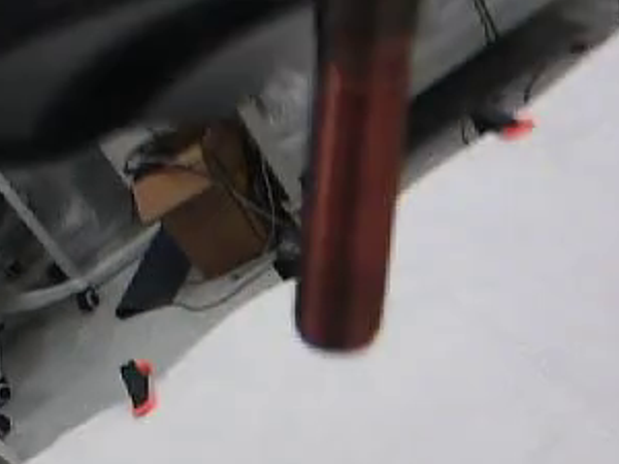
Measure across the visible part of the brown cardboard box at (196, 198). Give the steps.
Actual span ≈ 33.4 cm
Endpoints: (183, 147), (216, 275)
Span in the image = sqrt((216 - 183)^2 + (275 - 147)^2) = 132 px
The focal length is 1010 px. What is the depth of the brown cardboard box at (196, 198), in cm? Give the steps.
Distance = focal length * actual span / span in the image = 1010 * 33.4 / 132 = 255.6 cm
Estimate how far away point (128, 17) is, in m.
0.115
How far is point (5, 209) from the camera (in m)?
2.877
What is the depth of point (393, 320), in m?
0.602
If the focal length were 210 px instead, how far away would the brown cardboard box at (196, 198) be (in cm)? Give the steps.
Distance = focal length * actual span / span in the image = 210 * 33.4 / 132 = 53.1 cm
